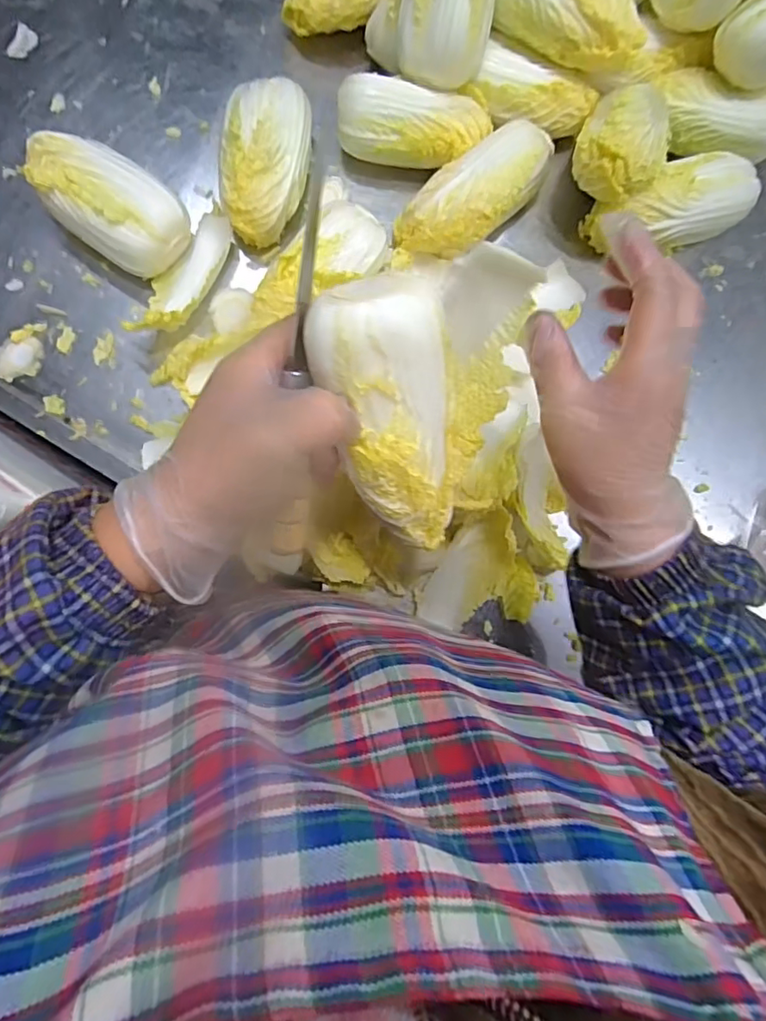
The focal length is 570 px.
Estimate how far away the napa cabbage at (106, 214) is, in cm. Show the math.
Endpoints: (26, 142), (181, 255)
Actual size ≈ 16.7 cm
Size in pixels = √((181 - 26)² + (255 - 142)²) = 192 px
Depth = focal length × actual size / size in pixels = 570 × 16.7 / 192 = 49.6 cm
